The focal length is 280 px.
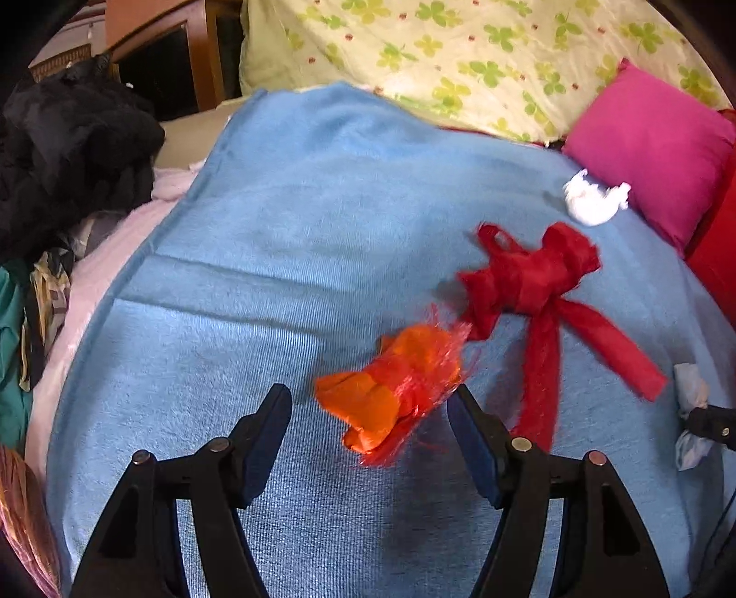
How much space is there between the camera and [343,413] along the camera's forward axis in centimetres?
10.3

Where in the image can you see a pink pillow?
(653, 147)

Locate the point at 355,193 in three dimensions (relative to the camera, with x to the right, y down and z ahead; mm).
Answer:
(-11, -114, 247)

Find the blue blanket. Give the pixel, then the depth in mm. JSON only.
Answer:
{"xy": [299, 221], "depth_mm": 220}

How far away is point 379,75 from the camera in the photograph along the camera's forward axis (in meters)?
0.464

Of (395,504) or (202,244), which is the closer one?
(395,504)

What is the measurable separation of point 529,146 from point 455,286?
49.0cm

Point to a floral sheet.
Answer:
[460,55]

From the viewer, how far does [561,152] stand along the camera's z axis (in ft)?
1.513

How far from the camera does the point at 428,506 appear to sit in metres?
0.095

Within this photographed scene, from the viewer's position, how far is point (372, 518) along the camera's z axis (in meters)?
0.092

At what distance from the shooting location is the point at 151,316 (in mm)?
155

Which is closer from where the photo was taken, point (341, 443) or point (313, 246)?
point (341, 443)

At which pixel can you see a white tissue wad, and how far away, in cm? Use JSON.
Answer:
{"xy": [591, 200], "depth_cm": 20.0}

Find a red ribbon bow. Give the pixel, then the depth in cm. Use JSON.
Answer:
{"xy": [529, 276], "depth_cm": 14.1}

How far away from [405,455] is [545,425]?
0.215ft

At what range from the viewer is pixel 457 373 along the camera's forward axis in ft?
0.412

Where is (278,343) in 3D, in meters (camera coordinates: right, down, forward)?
(-0.047, 0.015, 0.143)

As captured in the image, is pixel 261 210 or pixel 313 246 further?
pixel 261 210

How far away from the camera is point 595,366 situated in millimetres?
130

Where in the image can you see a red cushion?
[718, 258]

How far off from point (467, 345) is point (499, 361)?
21 mm

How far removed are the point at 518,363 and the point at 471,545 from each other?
3.92 inches
